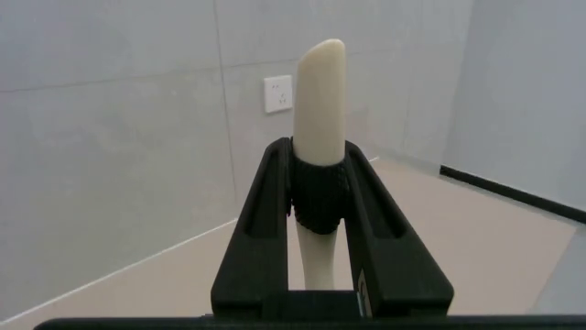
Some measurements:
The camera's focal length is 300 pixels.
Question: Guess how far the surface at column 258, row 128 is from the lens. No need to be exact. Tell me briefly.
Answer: Looks like 64 cm.

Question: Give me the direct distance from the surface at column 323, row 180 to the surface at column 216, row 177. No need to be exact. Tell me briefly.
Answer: Approximately 55 cm.

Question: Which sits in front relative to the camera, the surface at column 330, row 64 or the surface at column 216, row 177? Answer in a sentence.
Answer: It's the surface at column 330, row 64.

